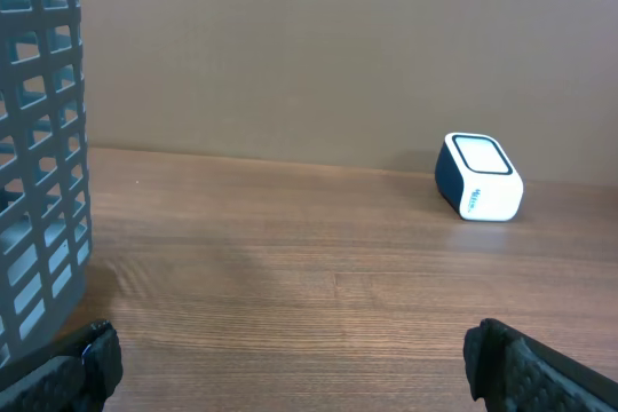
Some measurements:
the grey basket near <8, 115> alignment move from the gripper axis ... 147 mm left, 32 mm up
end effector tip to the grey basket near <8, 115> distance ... 191 mm
